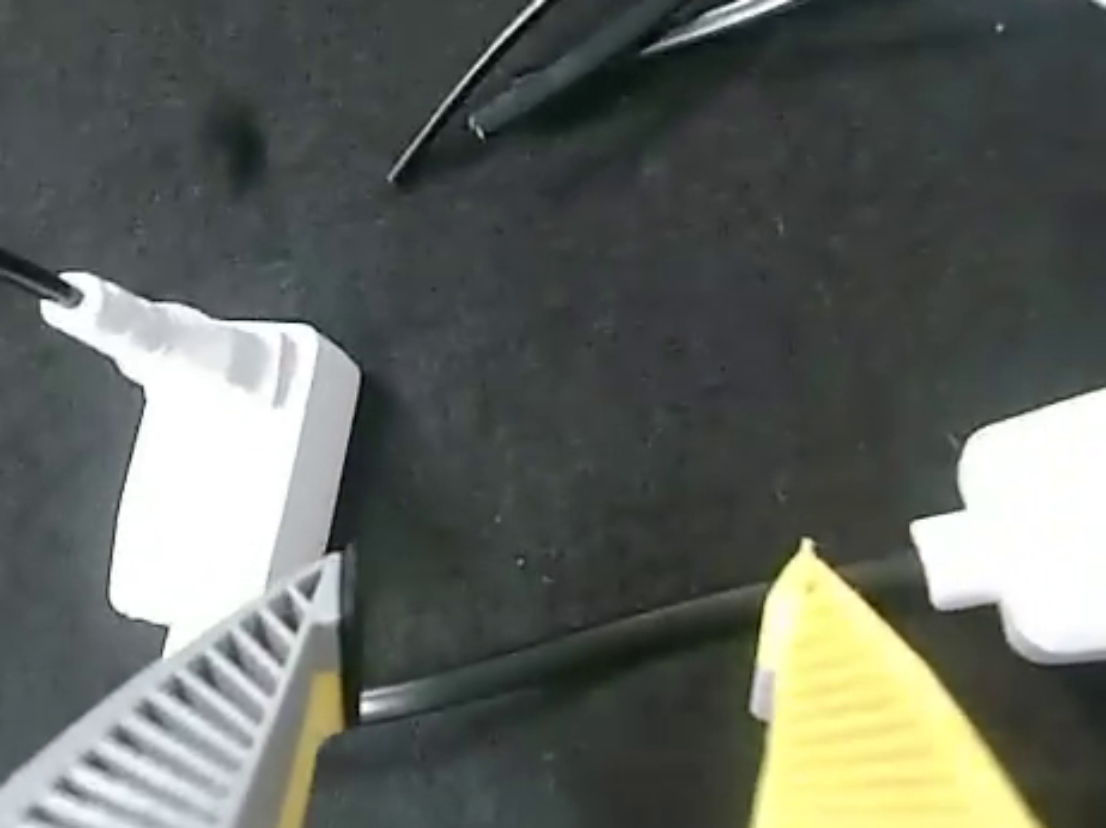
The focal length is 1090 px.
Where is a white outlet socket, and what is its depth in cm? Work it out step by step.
Position in the image: (1090, 530)
Edge pixels: (1053, 405), (1053, 664)
Span in pixels = 664 − 405 = 259 px
True span ≈ 3.0 cm
Distance = focal length × true span ÷ span in pixels = 1090 × 3.0 ÷ 259 = 12.6 cm
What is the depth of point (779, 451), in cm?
15.5
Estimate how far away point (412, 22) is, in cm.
20.2
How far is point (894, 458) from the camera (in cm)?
15.0
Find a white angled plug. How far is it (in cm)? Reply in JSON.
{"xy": [228, 467], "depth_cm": 16.4}
